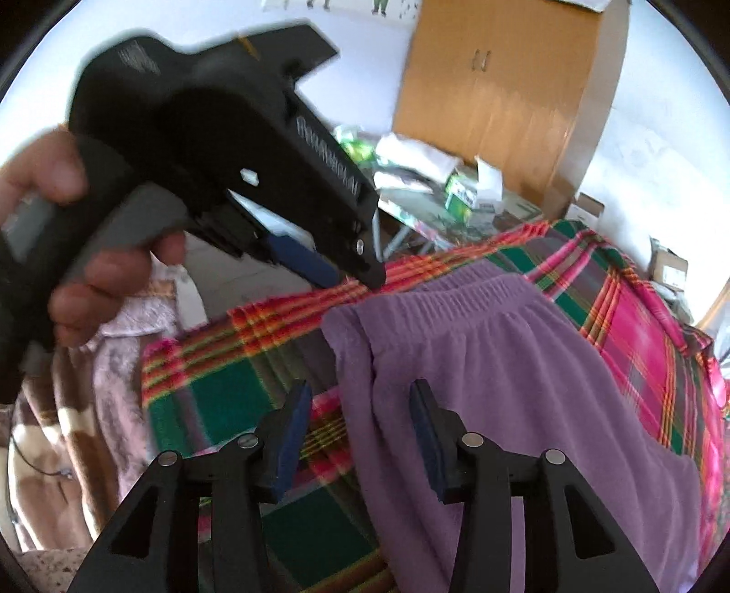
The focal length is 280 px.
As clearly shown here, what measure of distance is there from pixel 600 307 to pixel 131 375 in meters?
0.676

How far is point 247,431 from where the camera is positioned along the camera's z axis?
0.112m

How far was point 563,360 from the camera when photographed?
0.136 metres

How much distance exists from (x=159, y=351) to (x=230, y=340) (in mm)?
46

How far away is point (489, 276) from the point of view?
0.615 feet

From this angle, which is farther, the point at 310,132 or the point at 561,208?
the point at 561,208

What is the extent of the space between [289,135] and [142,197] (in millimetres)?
56

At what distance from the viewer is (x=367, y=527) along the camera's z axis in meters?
0.092

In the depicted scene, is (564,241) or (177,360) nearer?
(177,360)

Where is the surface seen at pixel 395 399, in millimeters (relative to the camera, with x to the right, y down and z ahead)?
(14, 37, 117)

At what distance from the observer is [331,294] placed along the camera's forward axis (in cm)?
17.7

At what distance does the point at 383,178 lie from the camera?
1.991 feet

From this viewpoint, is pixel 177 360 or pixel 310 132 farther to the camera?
pixel 177 360

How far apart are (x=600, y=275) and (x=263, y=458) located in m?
0.412

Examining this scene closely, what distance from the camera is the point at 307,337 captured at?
0.153 meters

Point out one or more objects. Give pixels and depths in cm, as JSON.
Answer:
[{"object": "bed", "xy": [205, 402], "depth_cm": 11.7}]

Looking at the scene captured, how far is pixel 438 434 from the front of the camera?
0.080 metres

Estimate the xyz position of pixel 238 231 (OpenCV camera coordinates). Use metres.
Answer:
(-0.069, -0.045, 0.140)
